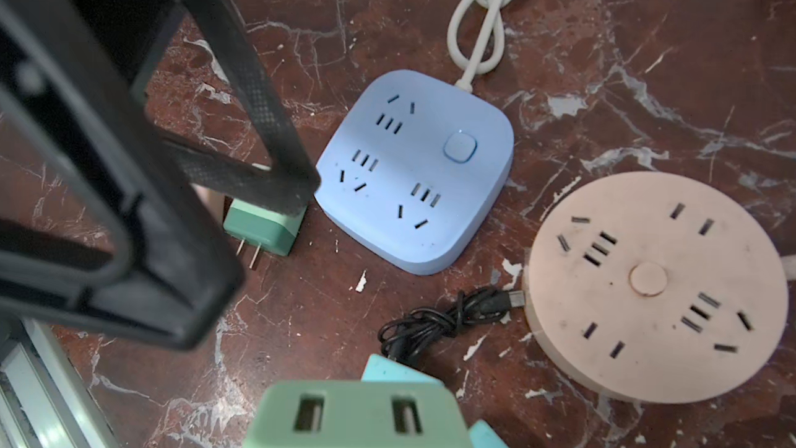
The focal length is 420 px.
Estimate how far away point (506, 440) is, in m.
0.215
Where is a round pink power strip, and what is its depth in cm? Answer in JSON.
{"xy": [657, 282], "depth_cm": 18.7}
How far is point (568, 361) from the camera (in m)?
0.192
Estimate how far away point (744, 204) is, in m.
0.212
